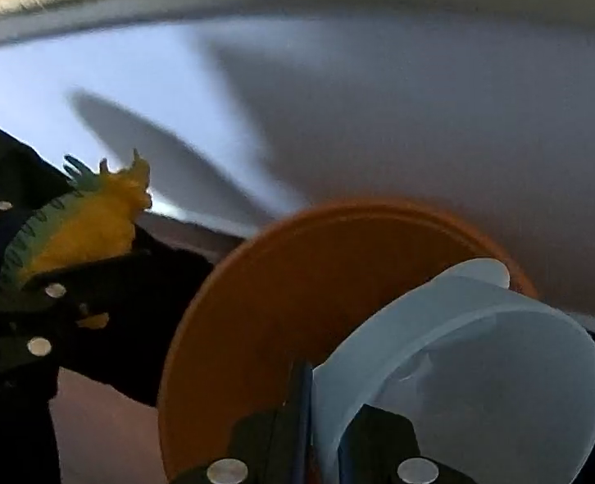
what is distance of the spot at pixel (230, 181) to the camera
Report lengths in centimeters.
It's about 44 cm away.
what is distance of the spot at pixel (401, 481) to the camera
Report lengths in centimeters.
It's about 7 cm away.
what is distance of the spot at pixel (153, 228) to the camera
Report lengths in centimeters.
It's about 64 cm away.
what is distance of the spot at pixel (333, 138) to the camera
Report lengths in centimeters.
It's about 30 cm away.
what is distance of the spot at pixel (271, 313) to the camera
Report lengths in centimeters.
It's about 37 cm away.
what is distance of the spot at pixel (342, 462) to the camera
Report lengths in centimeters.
It's about 9 cm away.
